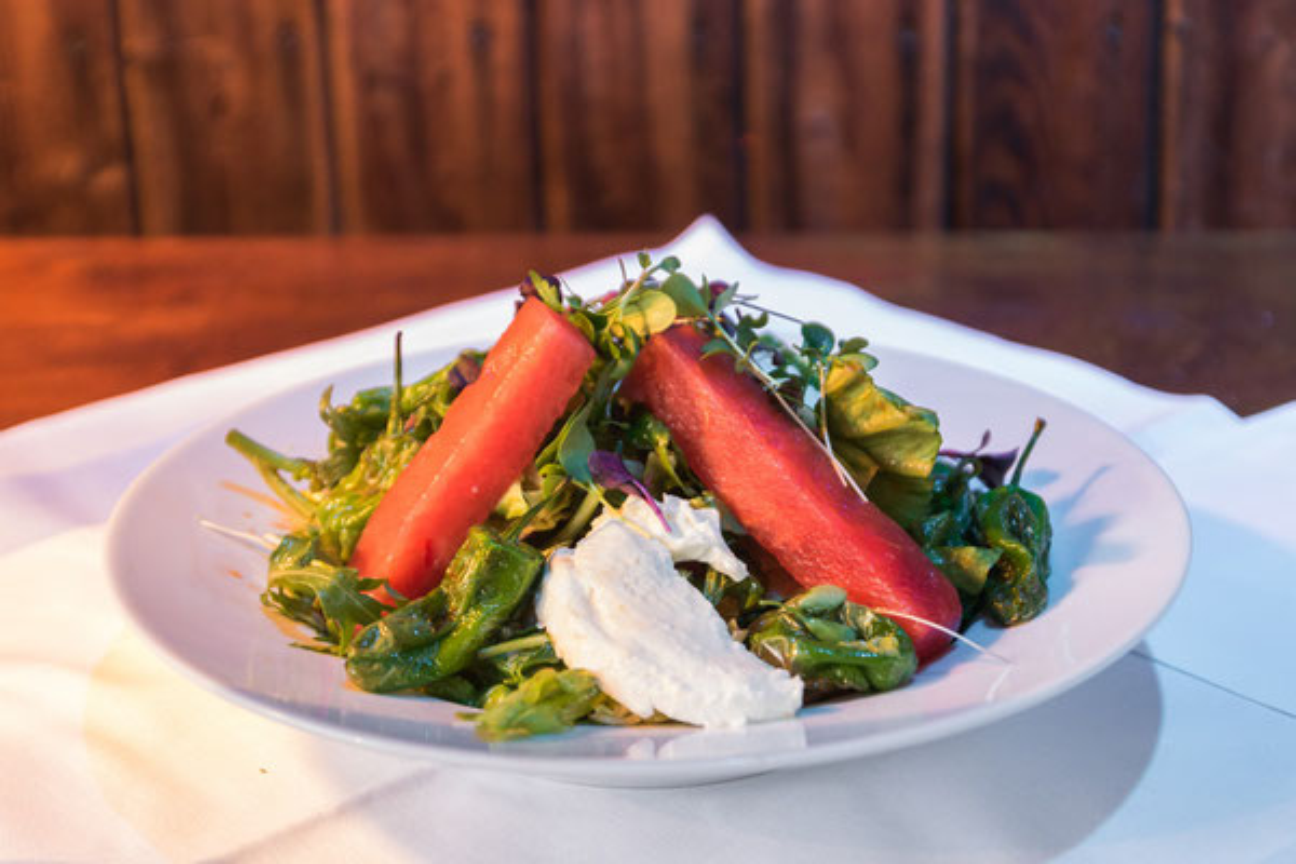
The actual length of the white cheese at pixel (653, 633) is close to 6.4 cm.
The white cheese at pixel (653, 633) has a width of 4.3 cm.
Measured across, the watermelon baton at pixel (787, 489) comes to 2.6 cm.
Judging from the image, the white plate at pixel (947, 694) is about 25.2 cm long.
The length of the salad at pixel (649, 521) is about 19.7 cm.
